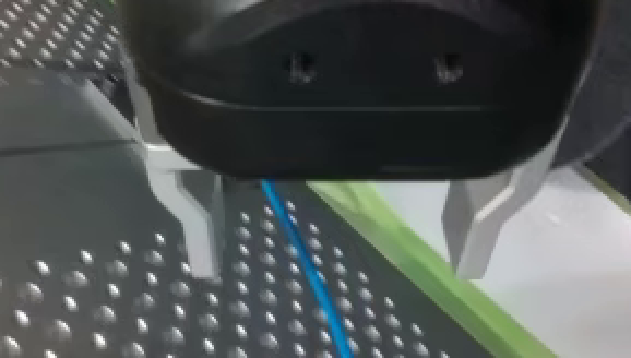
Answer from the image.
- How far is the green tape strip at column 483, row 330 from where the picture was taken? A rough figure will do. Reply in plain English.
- Seen from the camera, the green tape strip at column 483, row 330 lies at a depth of 15 inches.
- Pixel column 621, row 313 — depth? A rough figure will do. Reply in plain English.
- The camera sees pixel column 621, row 313 at a depth of 20 inches.
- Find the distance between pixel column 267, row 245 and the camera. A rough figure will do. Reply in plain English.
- Pixel column 267, row 245 is at a depth of 13 inches.
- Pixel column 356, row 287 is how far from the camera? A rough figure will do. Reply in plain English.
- From where the picture was taken, pixel column 356, row 287 is about 14 inches away.
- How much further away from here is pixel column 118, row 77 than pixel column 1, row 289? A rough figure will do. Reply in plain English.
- Relative to the camera, pixel column 118, row 77 is deeper than pixel column 1, row 289 by 7 inches.
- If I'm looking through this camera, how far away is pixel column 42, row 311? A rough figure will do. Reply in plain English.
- The z-distance from the camera to pixel column 42, row 311 is 9 inches.
